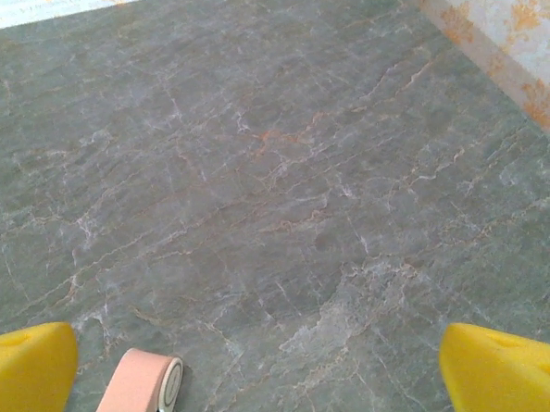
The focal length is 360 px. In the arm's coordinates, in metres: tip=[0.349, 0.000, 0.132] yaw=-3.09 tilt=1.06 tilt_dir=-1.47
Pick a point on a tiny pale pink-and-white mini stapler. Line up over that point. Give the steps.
Tiny pale pink-and-white mini stapler: at (141, 393)
Where the gripper would land: (277, 397)
Gap right in the picture ≈ -0.061 m
Gap up in the picture ≈ -0.002 m
Picture right, in the arm's axes = (cos(yaw), sin(yaw)) = (cos(-3.09), sin(-3.09)) = (-0.999, -0.052)
Picture up, in the arm's axes = (-sin(yaw), cos(yaw)) = (0.052, -0.999)
Move = gap right × picture right + gap up × picture up = -0.061 × (-0.999, -0.052) + (-0.002) × (0.052, -0.999) = (0.061, 0.005) m
Target = tip + move = (0.349, 0.000) + (0.061, 0.005) = (0.410, 0.005) m
Distance to move = √(0.061² + 0.005²) = 0.061 m
Lined up to begin with (within 0.02 m)? 0.061 ≥ 0.02, so no
